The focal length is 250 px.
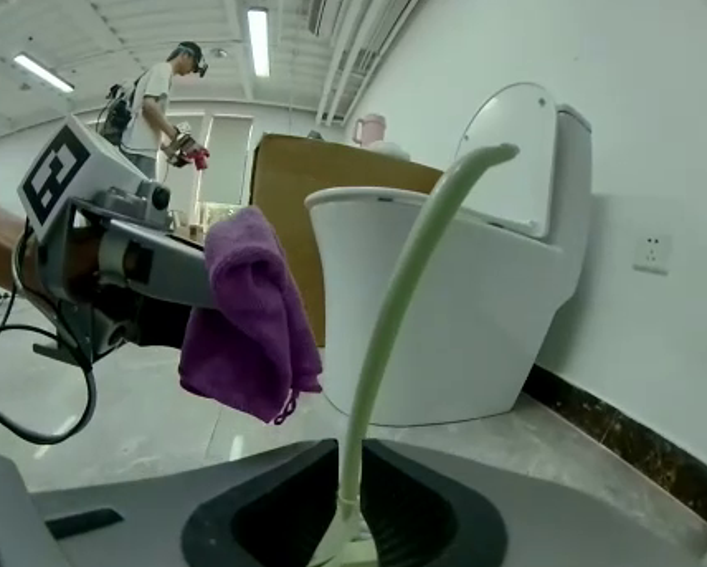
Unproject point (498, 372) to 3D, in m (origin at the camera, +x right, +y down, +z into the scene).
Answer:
(0.306, 0.180, 0.461)

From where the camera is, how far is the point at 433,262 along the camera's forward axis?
0.369 m

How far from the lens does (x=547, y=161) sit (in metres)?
0.400

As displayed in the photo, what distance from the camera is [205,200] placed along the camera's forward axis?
156.65 inches

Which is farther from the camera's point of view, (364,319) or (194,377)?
(364,319)

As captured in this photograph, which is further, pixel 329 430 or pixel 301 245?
pixel 301 245

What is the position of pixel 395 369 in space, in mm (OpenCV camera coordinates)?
(75, 150, 418)

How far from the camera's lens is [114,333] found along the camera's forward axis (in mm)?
128

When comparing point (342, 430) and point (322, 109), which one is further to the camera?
point (322, 109)

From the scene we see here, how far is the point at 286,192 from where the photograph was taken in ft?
2.357

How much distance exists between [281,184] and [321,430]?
66.2cm

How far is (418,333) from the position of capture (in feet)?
1.318

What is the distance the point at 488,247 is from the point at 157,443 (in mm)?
620

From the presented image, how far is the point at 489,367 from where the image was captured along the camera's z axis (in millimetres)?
453

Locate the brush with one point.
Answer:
[392, 318]

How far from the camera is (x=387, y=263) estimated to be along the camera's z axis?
14.83 inches

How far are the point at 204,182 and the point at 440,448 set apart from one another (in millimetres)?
4985

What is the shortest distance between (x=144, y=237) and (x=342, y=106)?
181.73 inches
